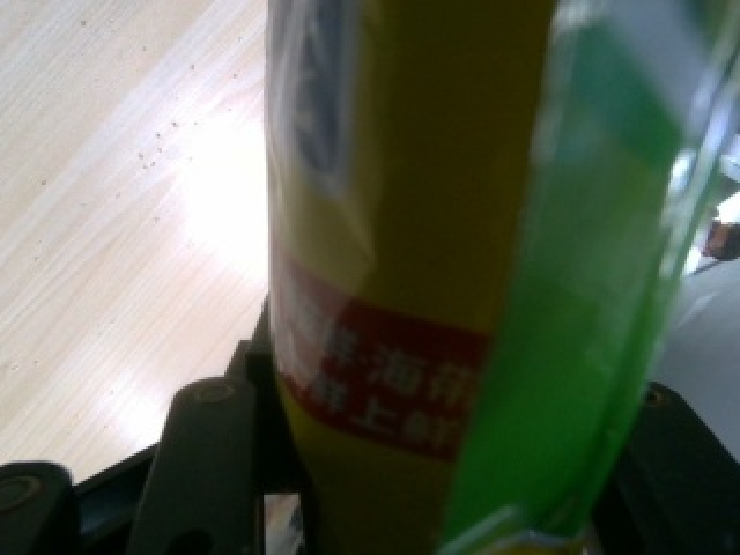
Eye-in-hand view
1. Tell me if the surface at (477, 267) is nearer to the camera than 100 mm.
yes
2. what depth is the bag seen at (405, 257) at
Give it in mm.
54
3. Need depth of the surface at (285, 479) from the camera. Give it in mm.
75
4. Relative to the surface at (398, 463), how far back does the surface at (21, 146) sit? Give it in mm.
159
5. Let me check the distance from the surface at (285, 479) to the bag seen at (405, 257). Give it in mm.
42
